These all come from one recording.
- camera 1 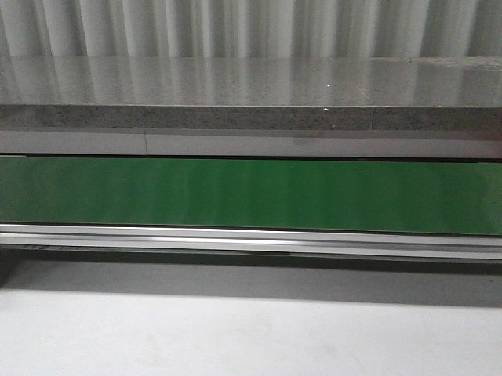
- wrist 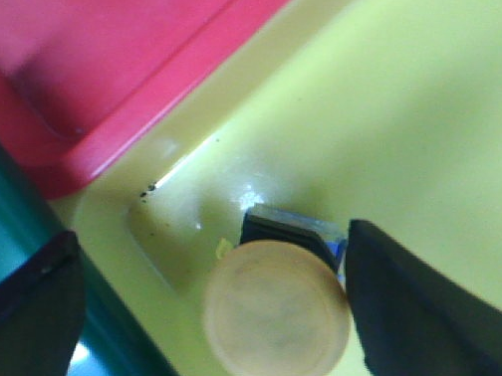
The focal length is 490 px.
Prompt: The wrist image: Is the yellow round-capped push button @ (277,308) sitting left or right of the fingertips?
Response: Right.

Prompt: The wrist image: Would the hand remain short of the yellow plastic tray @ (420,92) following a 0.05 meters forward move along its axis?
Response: Yes.

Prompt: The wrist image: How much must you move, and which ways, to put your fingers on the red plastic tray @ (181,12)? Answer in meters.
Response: 0.015 meters left / 0.044 meters up / 0.114 meters forward.

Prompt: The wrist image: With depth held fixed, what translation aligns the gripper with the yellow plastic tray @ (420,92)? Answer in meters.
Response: 0.079 meters right / 0.017 meters up.

